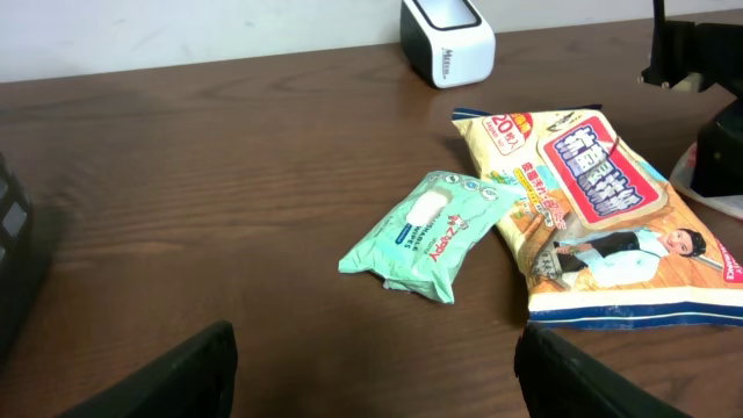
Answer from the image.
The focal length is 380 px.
Along the viewing direction, how far away is the teal packet?
A. 24.2 centimeters
B. 13.1 centimeters
=> A. 24.2 centimeters
How far is the teal packet laterally from where the fingertips are?
A. left: 2.6 centimeters
B. right: 2.6 centimeters
=> B. right: 2.6 centimeters
